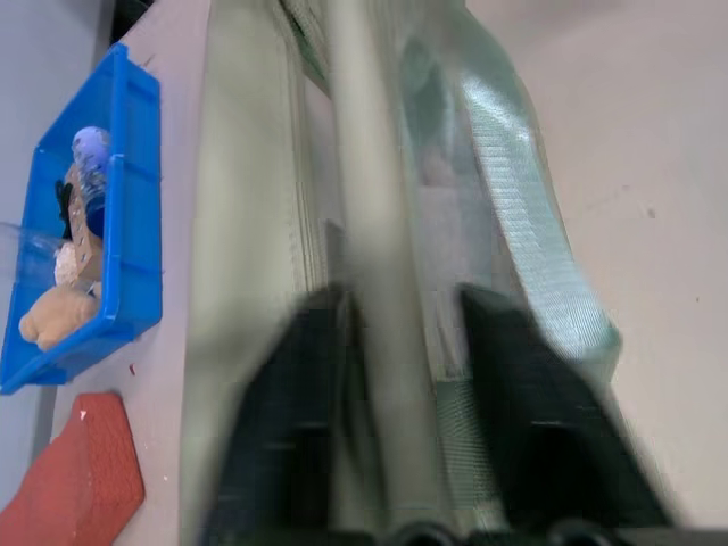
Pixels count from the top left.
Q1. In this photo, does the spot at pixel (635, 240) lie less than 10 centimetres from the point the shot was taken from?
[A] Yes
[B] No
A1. B

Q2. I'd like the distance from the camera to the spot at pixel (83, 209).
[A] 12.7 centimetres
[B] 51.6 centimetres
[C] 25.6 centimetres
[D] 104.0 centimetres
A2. B

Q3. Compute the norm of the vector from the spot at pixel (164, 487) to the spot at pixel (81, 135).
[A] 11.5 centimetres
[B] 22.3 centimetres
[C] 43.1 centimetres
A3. C

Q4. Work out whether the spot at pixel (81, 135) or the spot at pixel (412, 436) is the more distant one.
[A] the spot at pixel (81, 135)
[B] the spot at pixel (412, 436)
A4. A

